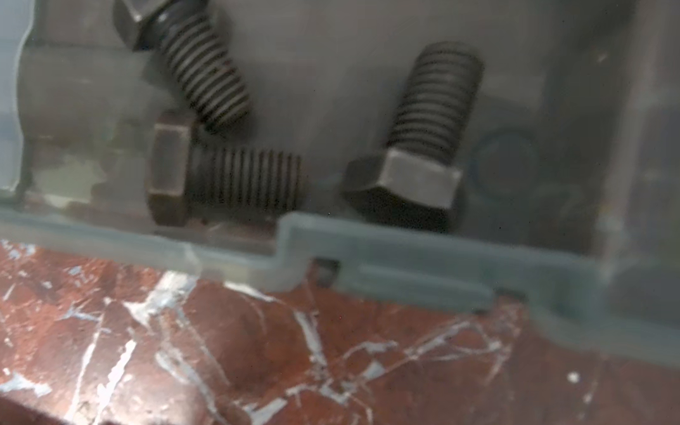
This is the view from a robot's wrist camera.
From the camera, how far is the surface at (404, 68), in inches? The camera is 4.3 in from the surface at (404, 68).
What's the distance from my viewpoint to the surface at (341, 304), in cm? Estimated at 10.9 cm.
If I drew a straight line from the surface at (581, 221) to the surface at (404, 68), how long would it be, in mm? About 49 mm apart.
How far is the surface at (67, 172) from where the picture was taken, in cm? Depth: 10.2 cm.
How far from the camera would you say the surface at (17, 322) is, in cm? About 10.1 cm.
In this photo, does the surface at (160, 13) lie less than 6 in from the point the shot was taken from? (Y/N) Y
